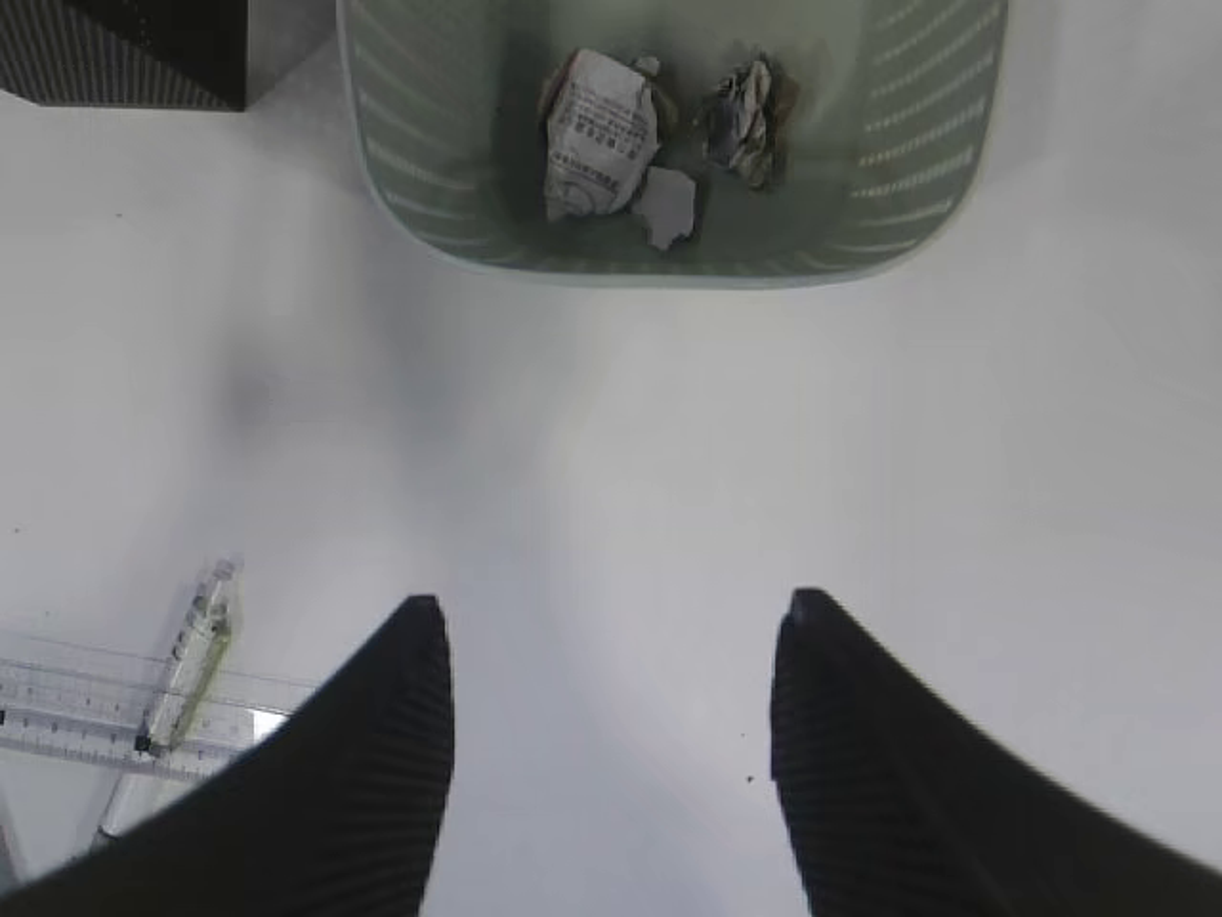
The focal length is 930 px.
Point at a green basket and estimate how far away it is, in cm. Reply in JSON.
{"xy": [898, 75], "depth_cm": 28.2}
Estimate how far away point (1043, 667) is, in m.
0.310
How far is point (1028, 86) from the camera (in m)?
0.302
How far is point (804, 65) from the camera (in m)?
0.304
